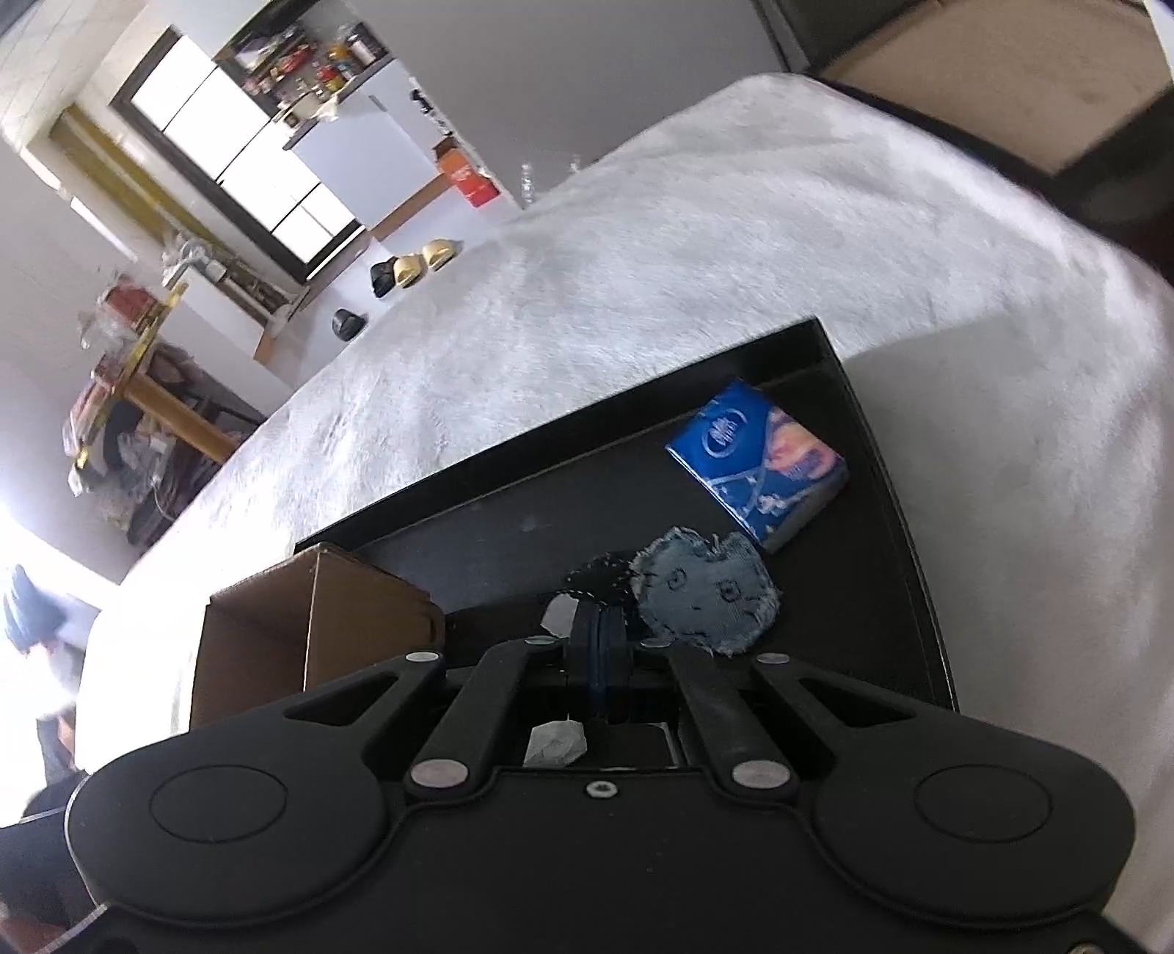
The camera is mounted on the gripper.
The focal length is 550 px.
Q1. Is the measured width of the blue tissue pack below 8.3 cm? Write 1 for yes and 0 for no.
A1. 1

Q2. As the camera sees it, how much left or right, up or down, and forward or back does the blue tissue pack at (752, 455) need to travel to get to the small grey plush at (706, 594)? [cm] A rough figure will do. Count right and down and forward as positive.
A2. (-2, 5, -2)

Q3. Camera directions only: what left/right, up/down and forward/back move takes the black tray at (491, 534) to the blue tissue pack at (752, 455)? [cm] A rough figure will do. Count right and down and forward as positive.
A3. (12, -4, -9)

